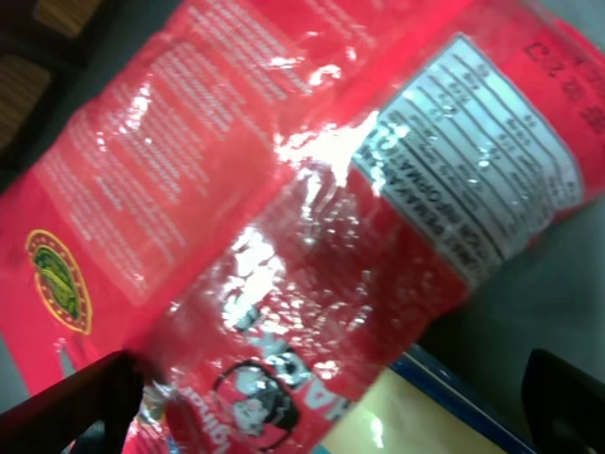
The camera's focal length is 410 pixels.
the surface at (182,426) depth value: 8.9cm
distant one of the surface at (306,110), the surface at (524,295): the surface at (524,295)
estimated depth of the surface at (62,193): 10.0cm
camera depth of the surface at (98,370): 8.5cm
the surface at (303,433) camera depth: 8.2cm
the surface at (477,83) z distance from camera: 7.3cm
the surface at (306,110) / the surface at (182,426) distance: 7.2cm
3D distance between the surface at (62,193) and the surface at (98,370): 4.3cm
